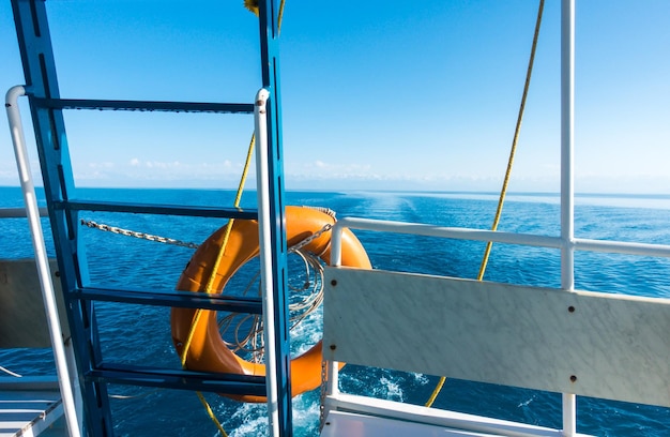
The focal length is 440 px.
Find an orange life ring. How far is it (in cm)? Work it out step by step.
Position in the image: (233, 260)
Endpoints: (191, 367), (321, 213)
Span in pixels = √((321 - 191)² + (367 - 213)²) = 202 px
True span ≈ 70.0 cm
Distance = focal length × true span / span in pixels = 440 × 70.0 / 202 = 152.5 cm
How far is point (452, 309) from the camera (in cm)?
113.6
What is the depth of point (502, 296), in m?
1.107
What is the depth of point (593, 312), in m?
1.060
